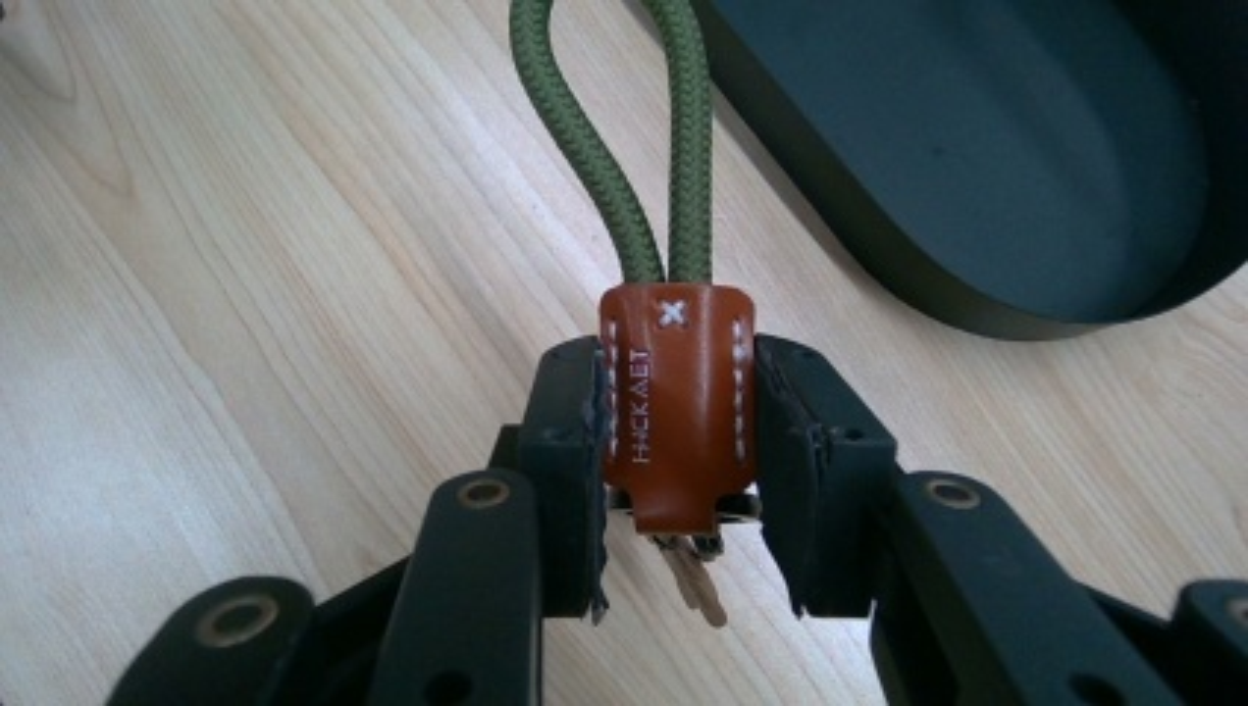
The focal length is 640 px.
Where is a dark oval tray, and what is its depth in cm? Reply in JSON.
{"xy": [1008, 136], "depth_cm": 22.9}
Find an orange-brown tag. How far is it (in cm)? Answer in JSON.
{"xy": [678, 327], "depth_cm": 9.3}
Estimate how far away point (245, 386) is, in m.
0.197
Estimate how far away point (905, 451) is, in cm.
20.6
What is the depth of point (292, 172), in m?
0.212
